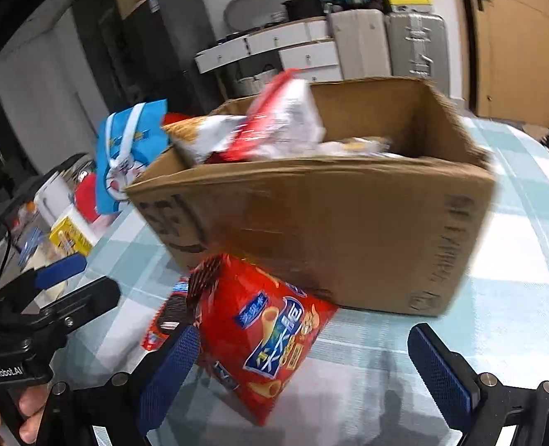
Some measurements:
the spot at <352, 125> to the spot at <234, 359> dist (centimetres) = 23
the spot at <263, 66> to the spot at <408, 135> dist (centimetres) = 194
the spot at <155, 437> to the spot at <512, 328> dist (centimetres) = 28
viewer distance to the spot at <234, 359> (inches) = 4
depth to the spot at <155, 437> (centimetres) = 12
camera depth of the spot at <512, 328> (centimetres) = 11
